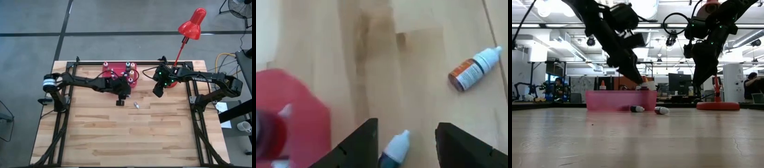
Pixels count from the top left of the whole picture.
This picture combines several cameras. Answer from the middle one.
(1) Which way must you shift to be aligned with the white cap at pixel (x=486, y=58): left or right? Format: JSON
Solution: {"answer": "right"}
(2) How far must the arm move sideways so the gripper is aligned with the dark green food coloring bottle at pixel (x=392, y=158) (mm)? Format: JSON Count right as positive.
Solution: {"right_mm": -8}
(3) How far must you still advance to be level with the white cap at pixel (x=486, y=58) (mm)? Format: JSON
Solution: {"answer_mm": 80}
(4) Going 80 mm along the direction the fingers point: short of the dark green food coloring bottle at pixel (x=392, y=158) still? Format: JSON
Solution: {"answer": false}
